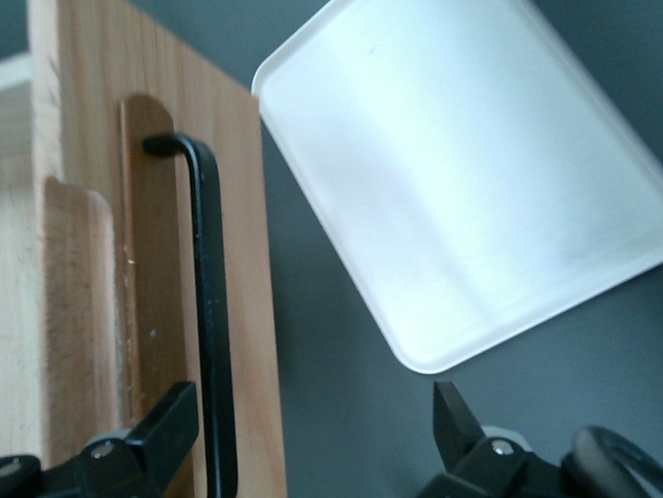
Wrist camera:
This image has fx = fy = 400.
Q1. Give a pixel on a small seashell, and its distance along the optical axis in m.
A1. I don't see the small seashell anywhere in the frame.

Q2. If I'm looking through this camera, how far away is the surface at x=547, y=110 (m)? Roughly is fine.
A2. The camera is 0.36 m from the surface at x=547, y=110.

